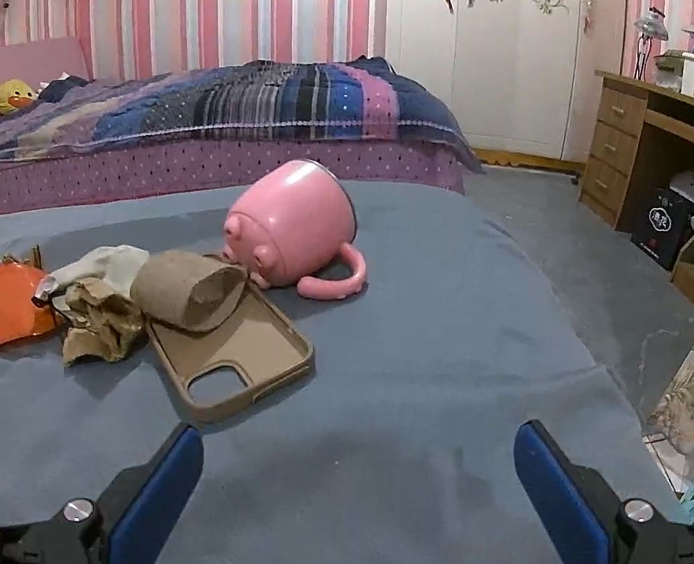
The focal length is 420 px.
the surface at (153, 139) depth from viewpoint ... 0.95 m.
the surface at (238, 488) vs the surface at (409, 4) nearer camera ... The surface at (238, 488).
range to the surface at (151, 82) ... 1.97 m.
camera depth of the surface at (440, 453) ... 0.17 m.
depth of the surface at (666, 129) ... 1.26 m.
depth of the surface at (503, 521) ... 0.14 m.
